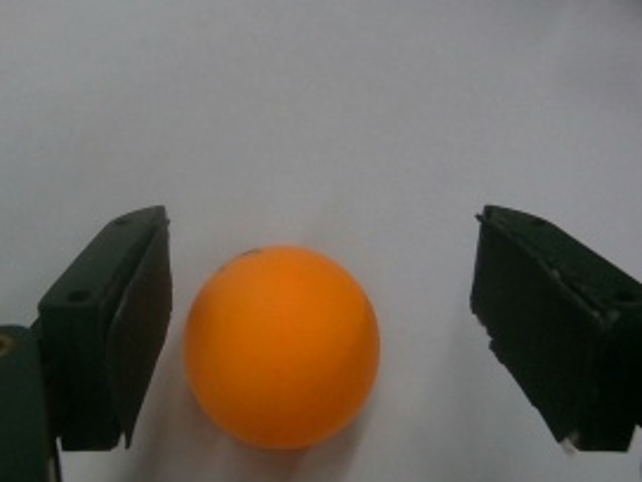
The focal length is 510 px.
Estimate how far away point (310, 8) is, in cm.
21.8
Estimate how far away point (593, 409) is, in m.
0.068
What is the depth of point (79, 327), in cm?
6.5
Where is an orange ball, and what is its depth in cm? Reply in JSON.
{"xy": [284, 329], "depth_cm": 9.1}
